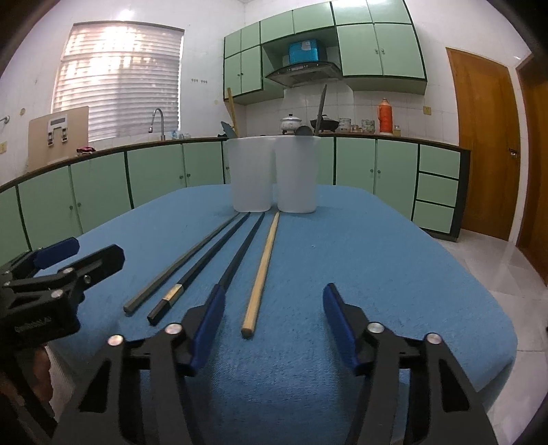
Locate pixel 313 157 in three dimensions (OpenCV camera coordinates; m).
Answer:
(0.062, -0.118, 0.308)

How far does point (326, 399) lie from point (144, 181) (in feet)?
5.38

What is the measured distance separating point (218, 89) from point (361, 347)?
296.1 cm

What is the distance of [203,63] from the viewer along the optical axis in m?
1.87

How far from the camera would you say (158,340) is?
64 millimetres

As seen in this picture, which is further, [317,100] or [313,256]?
[317,100]

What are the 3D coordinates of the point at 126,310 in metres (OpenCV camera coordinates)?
(-0.107, 0.056, 0.118)

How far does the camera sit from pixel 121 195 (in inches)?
46.48

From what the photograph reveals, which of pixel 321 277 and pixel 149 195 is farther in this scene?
pixel 149 195

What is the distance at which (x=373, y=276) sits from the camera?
0.16 metres

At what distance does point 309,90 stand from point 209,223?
8.346 ft

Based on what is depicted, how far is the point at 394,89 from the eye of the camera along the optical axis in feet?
4.89

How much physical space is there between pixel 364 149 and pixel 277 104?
58.53 inches

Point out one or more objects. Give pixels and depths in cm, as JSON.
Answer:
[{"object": "grey chopstick", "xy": [178, 264], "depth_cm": 18.5}, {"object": "white two-part holder", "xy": [251, 174], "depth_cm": 32.8}, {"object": "wooden chopstick", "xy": [262, 270], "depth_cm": 16.9}]

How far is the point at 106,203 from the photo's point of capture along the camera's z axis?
109.1 centimetres

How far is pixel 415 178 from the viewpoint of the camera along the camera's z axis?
1378 mm

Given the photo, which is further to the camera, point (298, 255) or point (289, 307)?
point (298, 255)

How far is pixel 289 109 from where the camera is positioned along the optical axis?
7.676 feet
